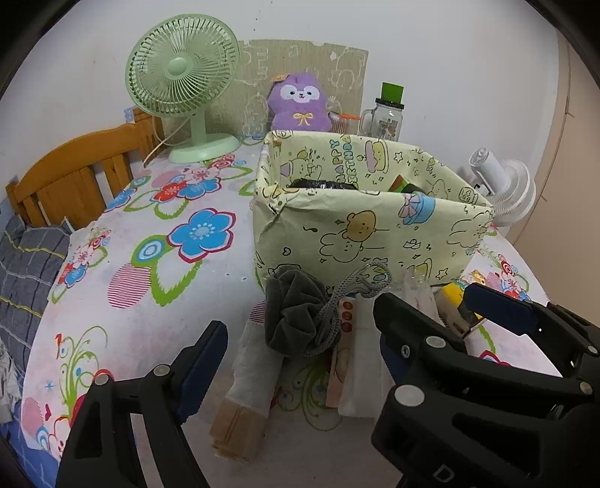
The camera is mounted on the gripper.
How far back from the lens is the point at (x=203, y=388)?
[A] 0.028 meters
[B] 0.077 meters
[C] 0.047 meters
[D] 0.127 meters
B
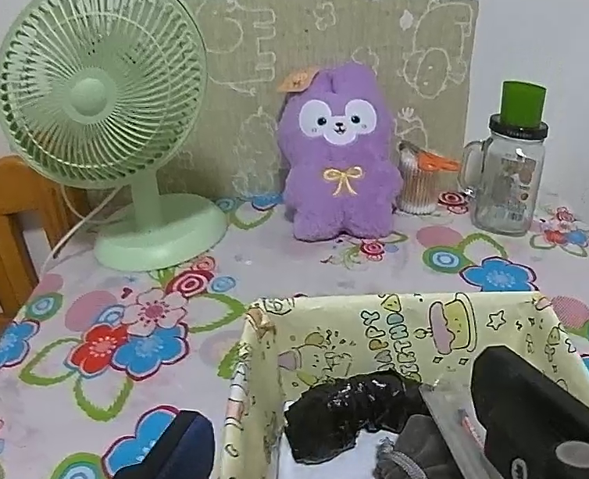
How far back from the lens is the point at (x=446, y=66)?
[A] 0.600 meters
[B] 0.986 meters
A
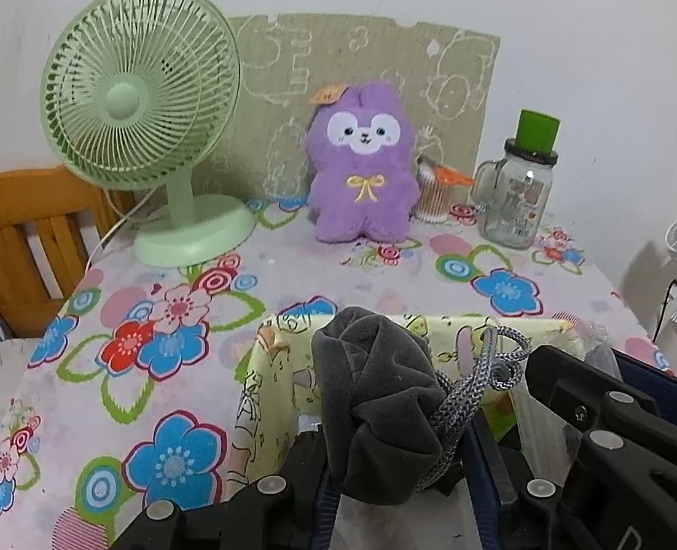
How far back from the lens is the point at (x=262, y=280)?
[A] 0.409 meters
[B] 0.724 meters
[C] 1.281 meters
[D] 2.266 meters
A
